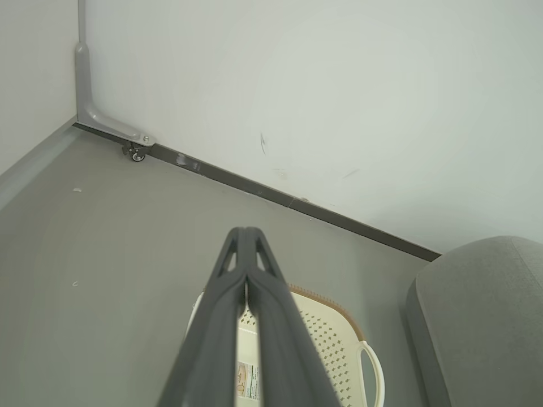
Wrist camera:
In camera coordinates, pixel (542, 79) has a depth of 61 centimeters.
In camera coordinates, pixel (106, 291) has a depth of 51 centimeters.
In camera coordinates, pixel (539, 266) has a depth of 52 centimeters.
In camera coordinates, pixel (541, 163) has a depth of 73 centimeters.
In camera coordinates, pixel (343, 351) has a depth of 50 centimeters.
